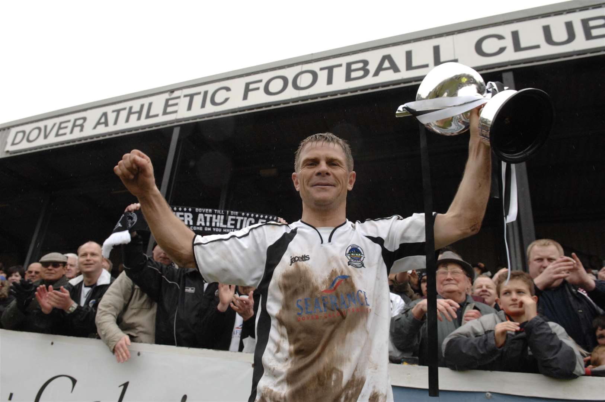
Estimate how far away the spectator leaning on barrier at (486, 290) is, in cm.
390.4
